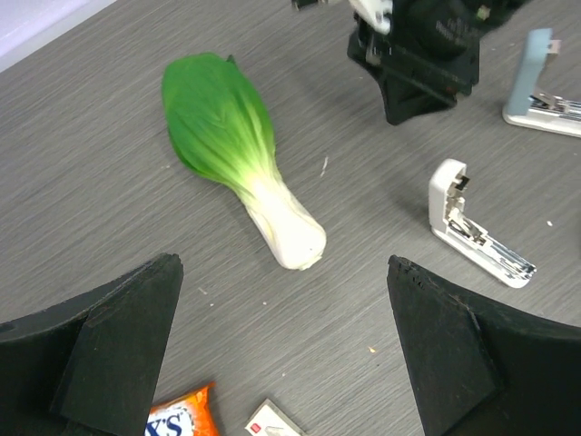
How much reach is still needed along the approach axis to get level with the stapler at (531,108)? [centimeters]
about 23.2 centimeters
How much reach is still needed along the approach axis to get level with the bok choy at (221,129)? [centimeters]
about 19.9 centimeters
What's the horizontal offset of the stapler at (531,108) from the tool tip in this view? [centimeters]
right: 24.9 centimeters
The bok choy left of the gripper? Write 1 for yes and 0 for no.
1
